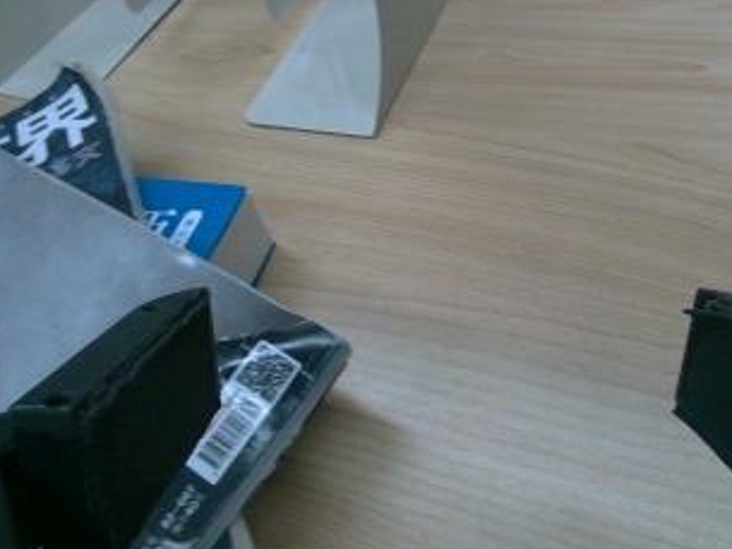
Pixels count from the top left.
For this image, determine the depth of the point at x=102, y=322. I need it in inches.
about 6.7 in

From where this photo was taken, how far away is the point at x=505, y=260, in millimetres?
about 213 mm

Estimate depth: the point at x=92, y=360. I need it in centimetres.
about 7.0 cm

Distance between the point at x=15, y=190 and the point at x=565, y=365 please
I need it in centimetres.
about 22.6 cm

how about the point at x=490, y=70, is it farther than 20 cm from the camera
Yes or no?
yes

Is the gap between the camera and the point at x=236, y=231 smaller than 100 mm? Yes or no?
no

